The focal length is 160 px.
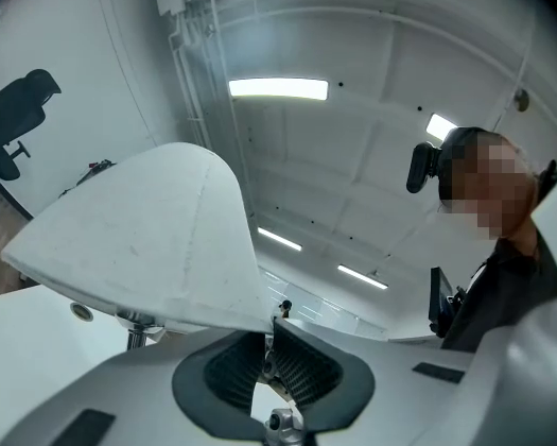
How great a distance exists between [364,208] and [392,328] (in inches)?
136.15

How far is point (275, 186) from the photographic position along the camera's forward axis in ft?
13.341

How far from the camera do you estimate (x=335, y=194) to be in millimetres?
3338

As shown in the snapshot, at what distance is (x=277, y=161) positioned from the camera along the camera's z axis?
3.468 m

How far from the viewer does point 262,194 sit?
455.1 cm

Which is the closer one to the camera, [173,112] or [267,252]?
[173,112]

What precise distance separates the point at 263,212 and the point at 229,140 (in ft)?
7.166

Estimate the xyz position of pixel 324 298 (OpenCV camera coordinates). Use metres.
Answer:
(1.289, 2.079, 4.081)

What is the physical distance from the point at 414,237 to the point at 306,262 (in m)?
2.931

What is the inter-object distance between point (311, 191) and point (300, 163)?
716mm

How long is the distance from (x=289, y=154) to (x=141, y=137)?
269.2cm

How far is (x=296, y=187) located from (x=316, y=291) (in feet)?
9.403

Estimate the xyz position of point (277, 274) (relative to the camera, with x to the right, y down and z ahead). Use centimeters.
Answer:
(-2.1, 152.0, 456.6)

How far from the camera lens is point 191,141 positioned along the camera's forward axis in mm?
2792

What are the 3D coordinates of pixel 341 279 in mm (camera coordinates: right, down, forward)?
(1848, 1631, 4370)

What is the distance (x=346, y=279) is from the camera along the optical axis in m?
4.363

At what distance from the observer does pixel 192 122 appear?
2.300 meters

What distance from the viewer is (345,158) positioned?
268.5cm

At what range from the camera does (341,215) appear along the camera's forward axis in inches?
143.06

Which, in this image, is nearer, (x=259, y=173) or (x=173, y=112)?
(x=173, y=112)

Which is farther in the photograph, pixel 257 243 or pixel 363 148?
pixel 257 243
